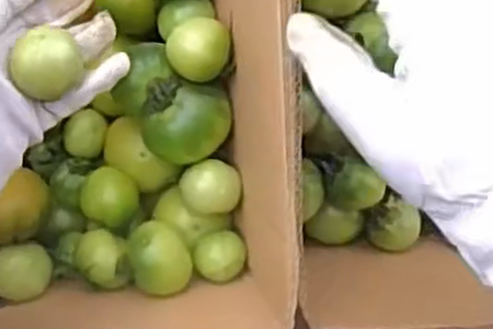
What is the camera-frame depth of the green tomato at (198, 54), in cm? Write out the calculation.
Edges: (198, 16), (198, 84)
Physical size across the line of sight ≈ 4.0 cm
Size in pixels = 84 − 16 = 68 px
Focal length ≈ 810 px
Depth = focal length × physical size / size in pixels = 810 × 4.0 / 68 = 47.6 cm
